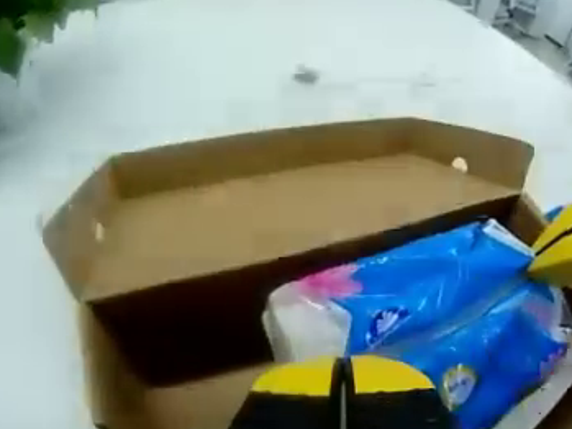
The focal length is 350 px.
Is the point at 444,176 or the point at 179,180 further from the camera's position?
the point at 179,180

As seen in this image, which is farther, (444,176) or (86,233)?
(444,176)

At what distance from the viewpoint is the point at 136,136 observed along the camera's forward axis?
0.366 metres

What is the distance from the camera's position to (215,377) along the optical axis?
0.689 ft

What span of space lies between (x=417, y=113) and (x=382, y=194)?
0.785 feet

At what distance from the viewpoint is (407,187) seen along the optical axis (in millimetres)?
245

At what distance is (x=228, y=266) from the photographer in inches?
6.63

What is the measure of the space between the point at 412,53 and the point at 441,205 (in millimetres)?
473

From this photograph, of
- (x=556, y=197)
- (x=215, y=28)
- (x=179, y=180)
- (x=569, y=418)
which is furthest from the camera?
(x=215, y=28)

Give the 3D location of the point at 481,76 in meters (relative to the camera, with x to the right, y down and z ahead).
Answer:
(0.352, -0.258, 0.527)

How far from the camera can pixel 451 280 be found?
13.8 cm

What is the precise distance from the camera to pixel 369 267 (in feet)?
0.476

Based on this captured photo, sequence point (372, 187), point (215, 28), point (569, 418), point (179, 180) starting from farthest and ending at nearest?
point (215, 28) > point (179, 180) > point (372, 187) > point (569, 418)

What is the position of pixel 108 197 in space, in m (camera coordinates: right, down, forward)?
(-0.140, -0.012, 0.246)

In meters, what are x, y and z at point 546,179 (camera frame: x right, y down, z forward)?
(0.333, -0.044, 0.351)

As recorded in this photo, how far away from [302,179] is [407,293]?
17.1 cm

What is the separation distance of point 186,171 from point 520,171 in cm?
27.2

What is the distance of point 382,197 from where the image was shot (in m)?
0.231

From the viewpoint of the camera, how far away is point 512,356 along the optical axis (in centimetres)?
12.0

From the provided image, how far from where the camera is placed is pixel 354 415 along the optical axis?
0.224ft

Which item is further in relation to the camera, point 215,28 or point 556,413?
point 215,28

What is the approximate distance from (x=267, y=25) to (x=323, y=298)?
23.94 inches

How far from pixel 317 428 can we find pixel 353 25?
2.356 feet
